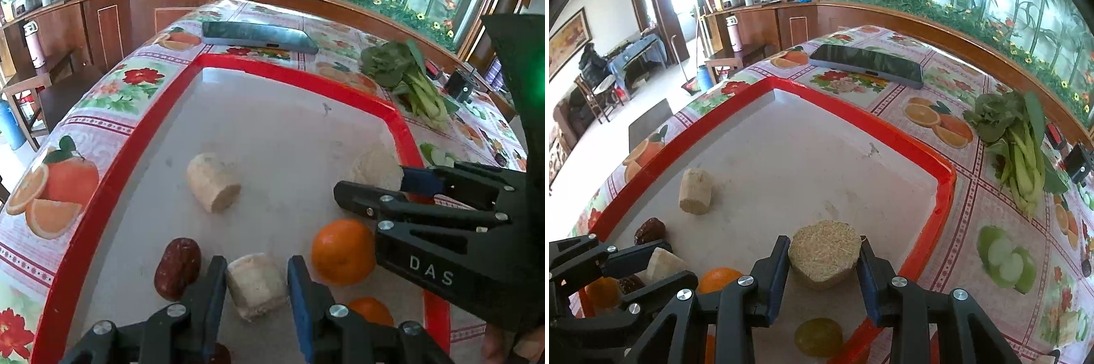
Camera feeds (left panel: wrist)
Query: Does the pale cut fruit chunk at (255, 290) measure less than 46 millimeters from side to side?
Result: Yes.
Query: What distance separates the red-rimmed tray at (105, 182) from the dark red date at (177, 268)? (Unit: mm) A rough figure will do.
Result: Roughly 61 millimeters.
